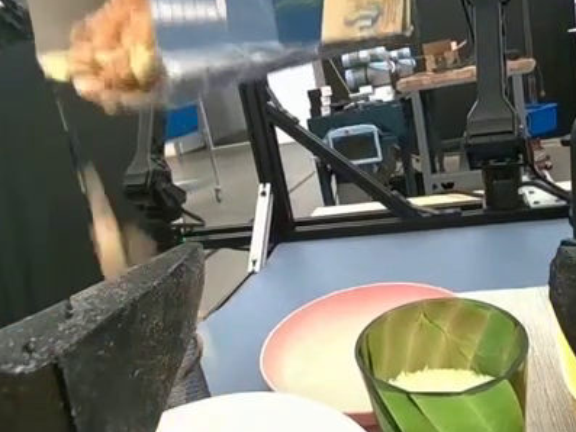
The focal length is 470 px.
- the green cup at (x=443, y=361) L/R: right
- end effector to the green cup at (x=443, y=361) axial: 5.3 inches
